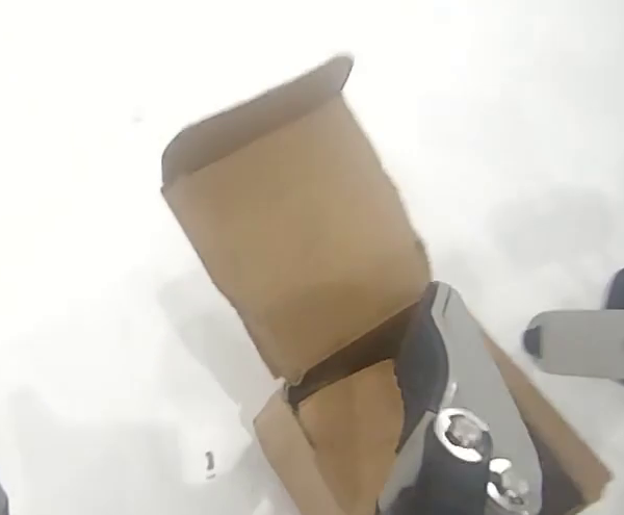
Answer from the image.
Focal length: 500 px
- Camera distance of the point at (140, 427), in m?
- 0.230 m
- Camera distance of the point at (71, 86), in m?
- 0.305 m
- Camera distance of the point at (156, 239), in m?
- 0.272 m
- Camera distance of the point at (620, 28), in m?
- 0.399 m
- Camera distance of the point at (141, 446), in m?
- 0.227 m
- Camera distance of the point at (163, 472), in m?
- 0.224 m
